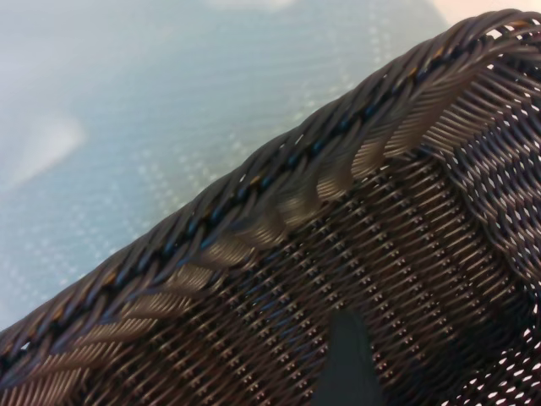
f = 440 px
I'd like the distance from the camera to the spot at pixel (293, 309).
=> That's 9.4 in.
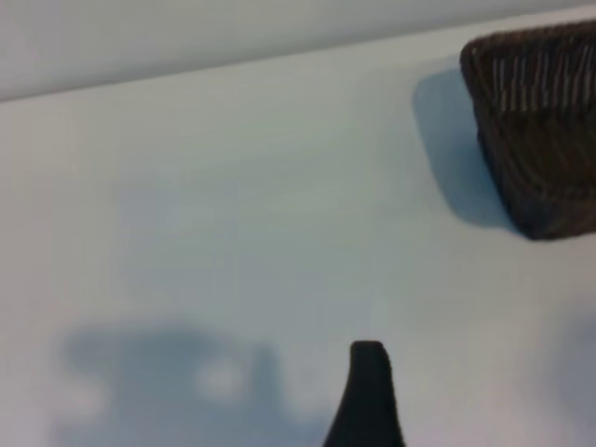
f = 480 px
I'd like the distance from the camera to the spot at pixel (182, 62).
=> That's 23.0 in.
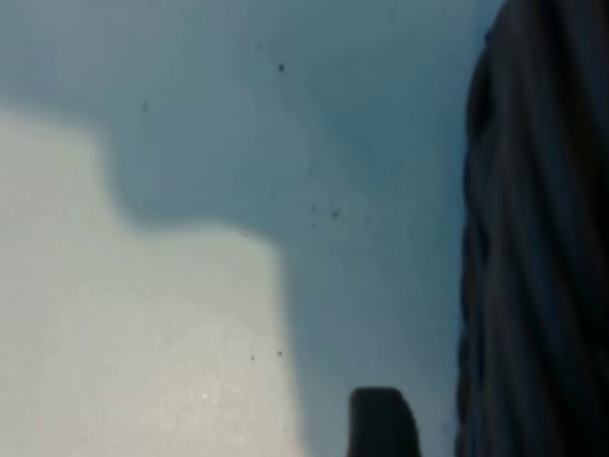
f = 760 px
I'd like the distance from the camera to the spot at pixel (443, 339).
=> That's 5.9 in.
